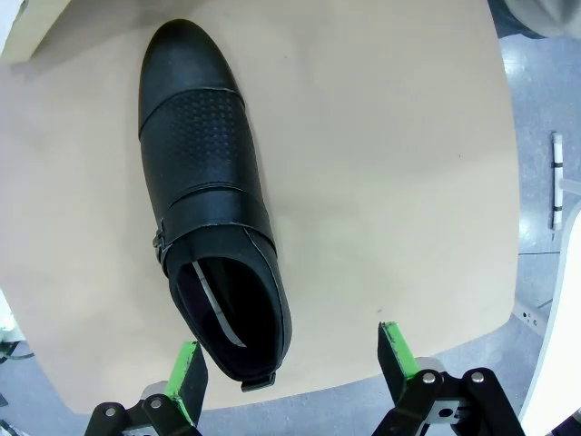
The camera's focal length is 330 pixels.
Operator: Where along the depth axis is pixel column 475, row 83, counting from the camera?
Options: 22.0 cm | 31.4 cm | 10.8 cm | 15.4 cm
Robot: 22.0 cm
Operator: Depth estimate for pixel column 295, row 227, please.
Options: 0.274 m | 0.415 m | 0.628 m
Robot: 0.274 m
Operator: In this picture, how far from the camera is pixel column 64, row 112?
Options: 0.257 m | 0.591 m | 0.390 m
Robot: 0.257 m
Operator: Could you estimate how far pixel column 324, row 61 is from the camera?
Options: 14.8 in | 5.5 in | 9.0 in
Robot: 9.0 in
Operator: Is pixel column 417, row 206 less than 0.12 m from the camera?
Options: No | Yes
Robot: No
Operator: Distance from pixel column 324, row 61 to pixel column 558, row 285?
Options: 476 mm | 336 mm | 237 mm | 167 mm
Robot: 336 mm
